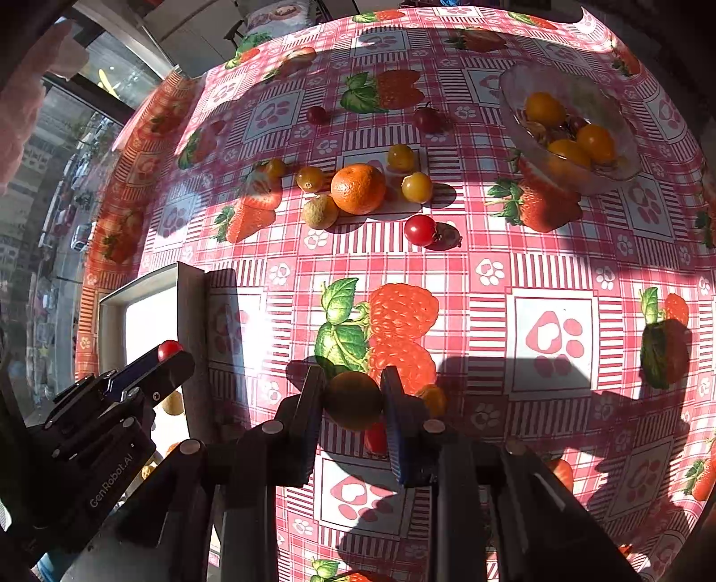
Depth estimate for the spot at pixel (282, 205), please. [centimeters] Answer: Roughly 22.7 centimetres from the viewpoint.
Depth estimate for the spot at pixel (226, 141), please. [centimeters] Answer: Roughly 27.5 centimetres from the viewpoint.
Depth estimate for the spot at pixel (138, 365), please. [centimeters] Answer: Roughly 13.5 centimetres from the viewpoint.
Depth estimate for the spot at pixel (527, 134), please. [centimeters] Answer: Roughly 12.6 centimetres from the viewpoint.
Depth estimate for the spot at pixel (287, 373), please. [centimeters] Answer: Roughly 20.1 centimetres from the viewpoint.
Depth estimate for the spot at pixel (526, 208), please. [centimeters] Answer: Roughly 16.3 centimetres from the viewpoint.
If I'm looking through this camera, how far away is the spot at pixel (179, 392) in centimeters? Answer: 22.1 centimetres.
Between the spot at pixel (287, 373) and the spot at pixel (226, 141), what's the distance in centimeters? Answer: approx 29.0 centimetres
